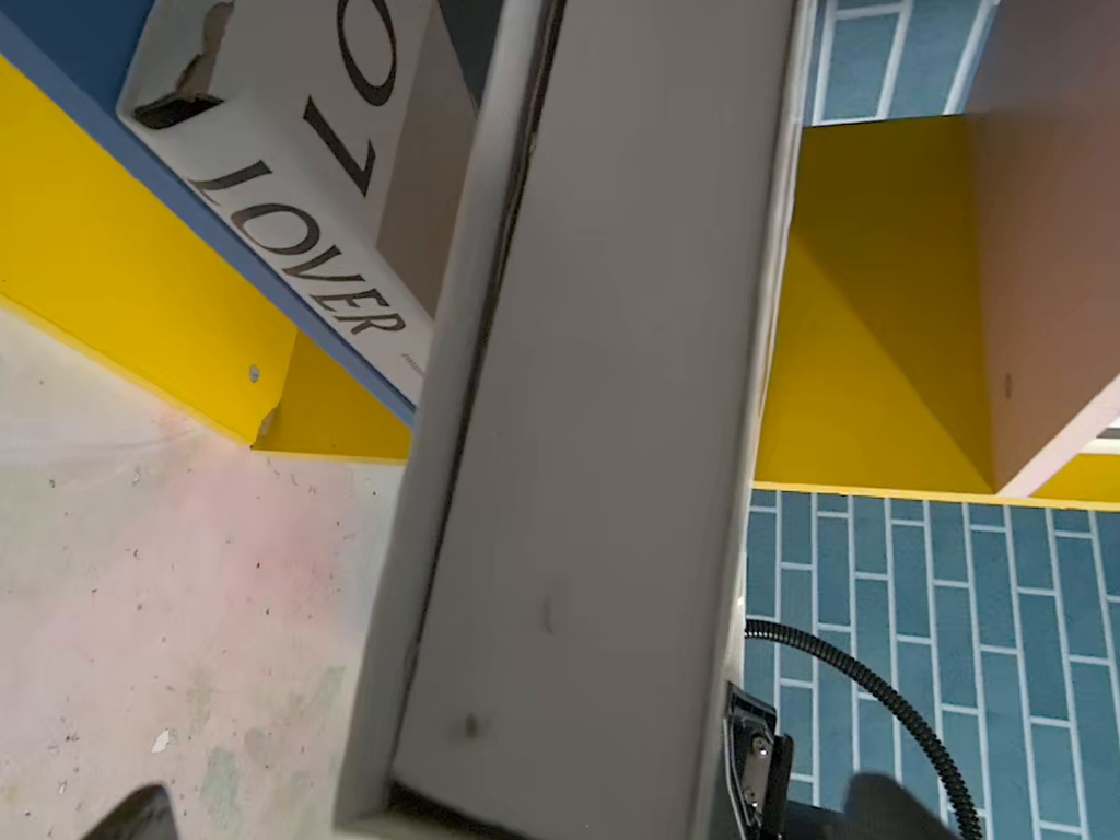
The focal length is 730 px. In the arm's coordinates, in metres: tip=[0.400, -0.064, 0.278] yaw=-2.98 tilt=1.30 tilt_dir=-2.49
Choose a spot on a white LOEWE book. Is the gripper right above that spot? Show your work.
White LOEWE book: pixel (539, 704)
Spot straight below the gripper: (501, 812)
Gap right in the image: about 0.002 m
Gap up in the image: about 0.012 m
Image right, in the arm's axes = (cos(yaw), sin(yaw)) = (cos(-2.98), sin(-2.98)) = (-0.987, -0.161)
Image up, in the arm's axes = (-sin(yaw), cos(yaw)) = (0.161, -0.987)
Move = gap right * image right + gap up * image up = 0.002 * (-0.987, -0.161) + 0.012 * (0.161, -0.987) = (0.000, -0.012) m
Target = tip + move = (0.400, -0.064) + (0.000, -0.012) = (0.400, -0.076) m
Length of the move = sqrt(0.000^2 + (-0.012)^2) = 0.012 m
Lined up (within 0.02 m)? 0.012 < 0.02, so yes
